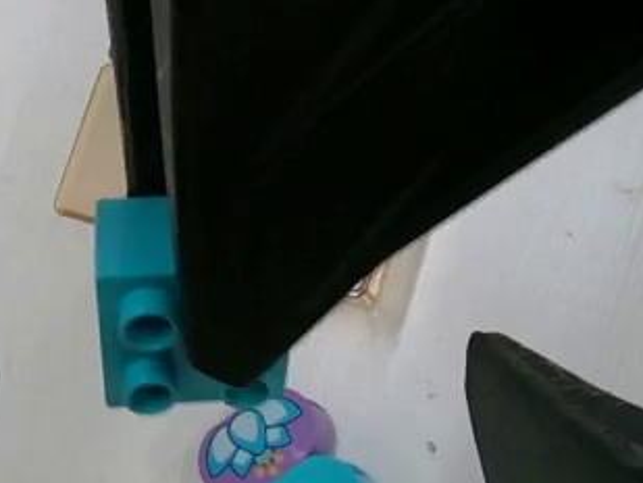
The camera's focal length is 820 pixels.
> The point at (329,192) or the point at (386,338), which one's closer?
The point at (329,192).
> depth from camera for the point at (302,211)
Give it in centimeters.
10.7 centimeters.
> How far into the scene is the point at (427,178), counting from the camera, in centimeters?
11.0 centimeters.
> How far does the point at (365,200) lie from the point of view of this shot, in centimeters?
11.0 centimeters.
> Checking: how far is the point at (313,125) from my camera right now, in centimeters?
10.1 centimeters.
> How far would I have to move to get from the point at (386,338) to the point at (427,178) in a straight line, in centimeters?
30.9 centimeters.
